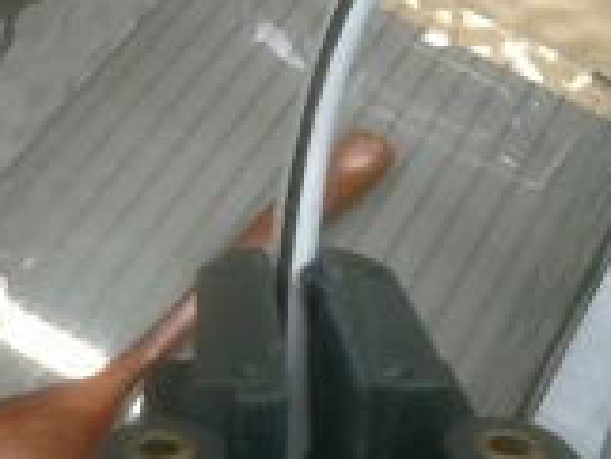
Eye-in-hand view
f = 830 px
I'd like the distance from the camera to point (502, 335). -> Roughly 9.2 in.
How far are point (214, 426) and the wooden spoon located at (39, 445) from each other? -> Roughly 5.5 in.
In this picture, how far from the camera is the wooden spoon located at (39, 445)? -> Roughly 7.6 in.
Going by depth from the camera, is point (32, 354) the nearer one relative to point (271, 28)? (Y/N) -> Y.
Determine the additional camera distance of point (377, 165) over point (214, 426). -> Roughly 6.9 in.
